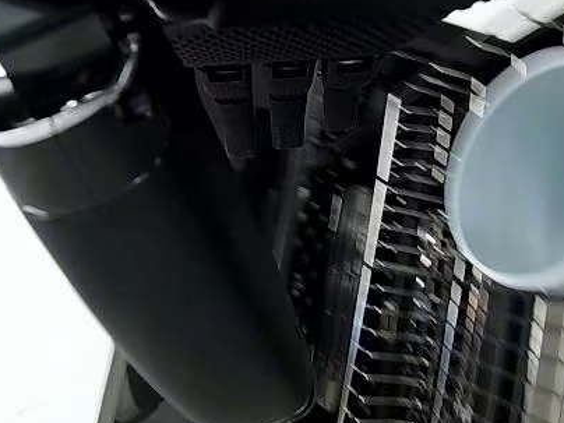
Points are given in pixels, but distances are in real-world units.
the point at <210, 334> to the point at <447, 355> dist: 35.7 cm.
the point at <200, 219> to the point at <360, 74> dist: 5.7 cm.
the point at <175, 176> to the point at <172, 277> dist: 1.9 cm.
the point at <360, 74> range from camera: 10.1 cm.
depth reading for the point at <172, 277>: 7.0 cm.
